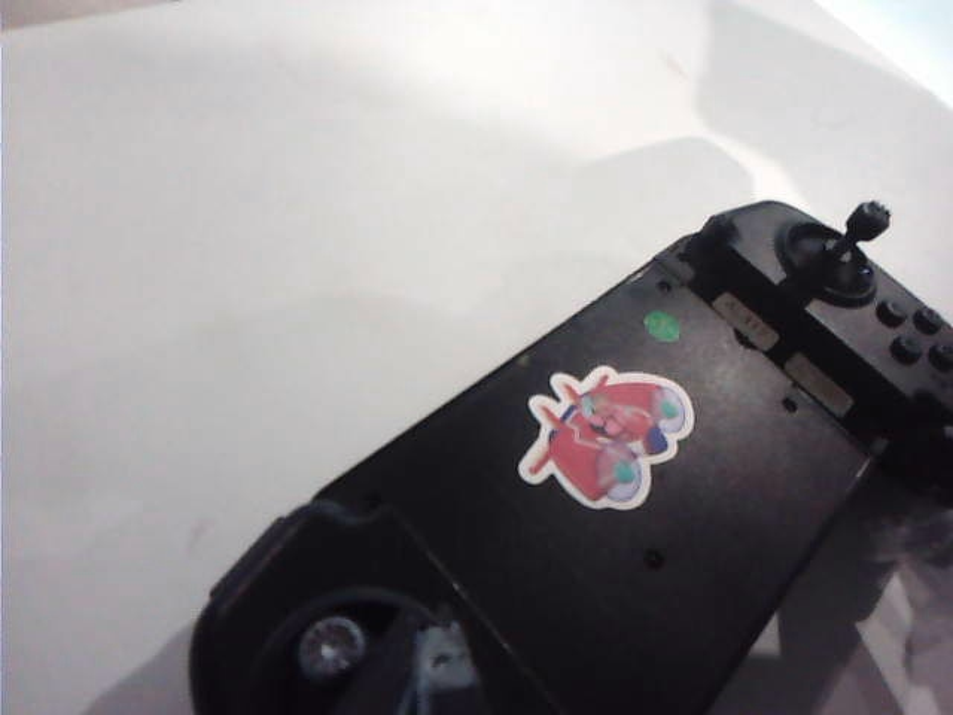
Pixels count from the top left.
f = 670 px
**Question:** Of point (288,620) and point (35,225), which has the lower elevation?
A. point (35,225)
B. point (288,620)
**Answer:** A

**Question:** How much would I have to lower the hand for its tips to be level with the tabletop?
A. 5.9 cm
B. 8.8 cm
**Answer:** A

